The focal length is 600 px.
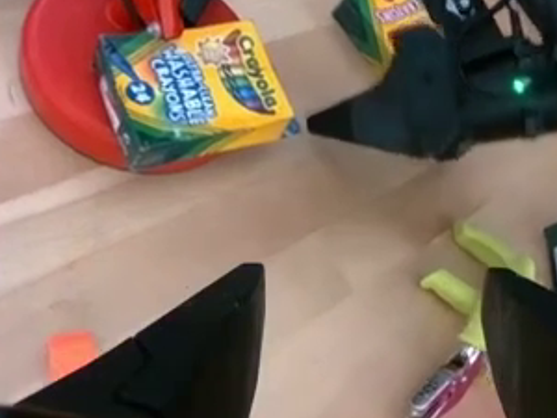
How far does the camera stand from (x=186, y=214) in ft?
1.22

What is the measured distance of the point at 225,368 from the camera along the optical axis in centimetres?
8.1

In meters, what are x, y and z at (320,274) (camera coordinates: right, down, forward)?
(0.028, 0.042, 0.393)

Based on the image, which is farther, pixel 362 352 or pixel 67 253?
pixel 362 352

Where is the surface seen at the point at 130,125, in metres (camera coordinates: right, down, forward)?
(-0.078, -0.045, 0.325)

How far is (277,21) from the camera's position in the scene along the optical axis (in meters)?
0.46

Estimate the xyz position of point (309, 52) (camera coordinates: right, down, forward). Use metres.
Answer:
(0.024, -0.121, 0.463)

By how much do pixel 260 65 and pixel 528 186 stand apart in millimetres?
272

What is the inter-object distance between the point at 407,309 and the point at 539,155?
0.22m

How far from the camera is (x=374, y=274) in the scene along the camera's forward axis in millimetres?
409

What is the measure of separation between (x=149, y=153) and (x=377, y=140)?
0.455 ft

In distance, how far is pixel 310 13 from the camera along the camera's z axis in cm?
48.0

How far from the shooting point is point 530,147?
52.4 cm

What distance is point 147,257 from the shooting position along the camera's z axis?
1.160ft

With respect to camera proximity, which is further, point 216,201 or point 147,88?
point 216,201

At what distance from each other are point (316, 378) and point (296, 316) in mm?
38

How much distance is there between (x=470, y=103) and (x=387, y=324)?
0.15m

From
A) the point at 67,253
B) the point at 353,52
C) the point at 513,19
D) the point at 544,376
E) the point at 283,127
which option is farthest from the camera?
the point at 513,19

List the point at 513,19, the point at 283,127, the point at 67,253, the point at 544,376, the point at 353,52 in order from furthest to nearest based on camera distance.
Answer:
the point at 513,19
the point at 353,52
the point at 283,127
the point at 67,253
the point at 544,376

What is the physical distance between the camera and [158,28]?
0.34 meters

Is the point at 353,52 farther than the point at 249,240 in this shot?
Yes

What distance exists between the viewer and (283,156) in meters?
0.42

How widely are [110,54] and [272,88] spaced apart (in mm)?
95
